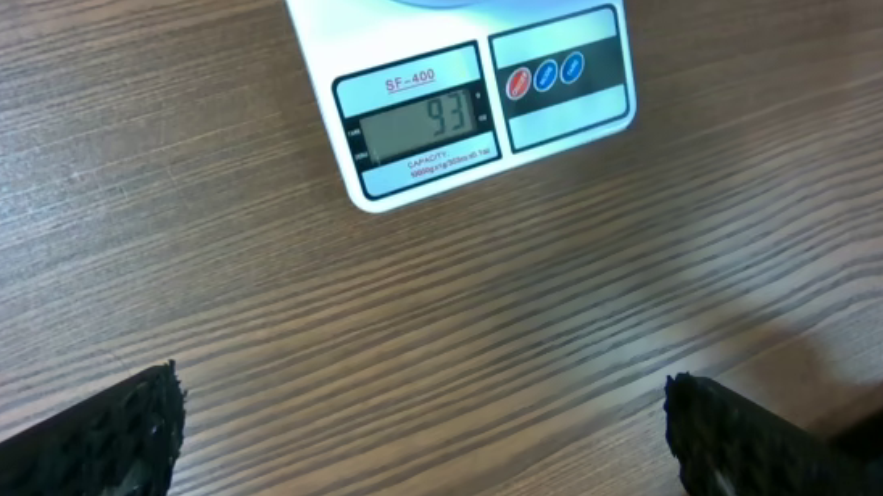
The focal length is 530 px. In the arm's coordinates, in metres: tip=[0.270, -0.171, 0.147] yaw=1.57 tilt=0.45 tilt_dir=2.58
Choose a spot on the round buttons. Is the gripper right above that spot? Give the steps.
Round buttons: pixel (545, 76)
Spot straight below the gripper: (353, 258)
Offset right in the image ≈ 0.088 m
Offset up in the image ≈ 0.086 m
Image right, in the arm's axes = (cos(yaw), sin(yaw)) = (cos(1.57), sin(1.57)) = (0.001, 1.000)
Image up, in the arm's axes = (-sin(yaw), cos(yaw)) = (-1.000, 0.001)
Move = offset right * image right + offset up * image up = 0.088 * (0.001, 1.000) + 0.086 * (-1.000, 0.001) = (-0.086, 0.088) m
Goal = tip + move = (0.270, -0.171) + (-0.086, 0.088) = (0.184, -0.083) m
Distance to move = sqrt((-0.086)^2 + 0.088^2) = 0.123 m
Lined up (within 0.02 m)? 0.123 >= 0.02, so no
